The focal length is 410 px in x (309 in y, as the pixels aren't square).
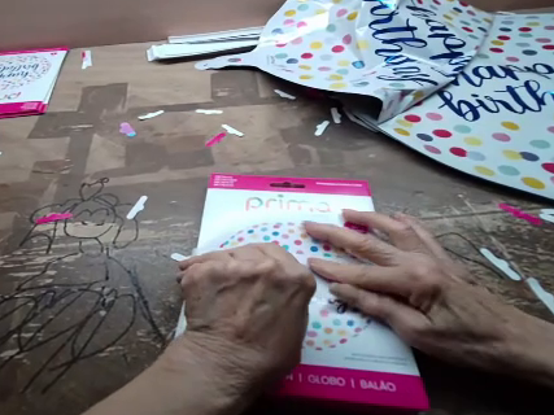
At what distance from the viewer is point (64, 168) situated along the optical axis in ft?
1.279

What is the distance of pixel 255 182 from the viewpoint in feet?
1.215

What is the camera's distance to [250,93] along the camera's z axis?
475 mm

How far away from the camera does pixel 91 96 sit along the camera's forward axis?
46.3 centimetres

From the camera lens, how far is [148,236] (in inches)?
13.76

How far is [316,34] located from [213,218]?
38.5 cm

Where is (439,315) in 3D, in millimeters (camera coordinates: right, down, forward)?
(88, 75, 275)

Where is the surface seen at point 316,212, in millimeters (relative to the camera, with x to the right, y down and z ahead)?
(31, 4, 357)

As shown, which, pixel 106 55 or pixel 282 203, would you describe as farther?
pixel 106 55

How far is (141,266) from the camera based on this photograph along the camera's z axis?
1.098ft

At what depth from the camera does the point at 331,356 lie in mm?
287

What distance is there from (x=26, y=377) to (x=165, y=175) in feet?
0.711

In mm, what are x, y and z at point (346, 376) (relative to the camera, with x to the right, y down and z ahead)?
(36, 122, 281)

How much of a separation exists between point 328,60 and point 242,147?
0.728 ft

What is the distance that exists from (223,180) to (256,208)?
4.6 cm

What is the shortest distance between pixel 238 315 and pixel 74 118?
358 mm

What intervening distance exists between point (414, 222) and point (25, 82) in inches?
19.57

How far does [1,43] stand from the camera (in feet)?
1.628

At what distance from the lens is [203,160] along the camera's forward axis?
405mm
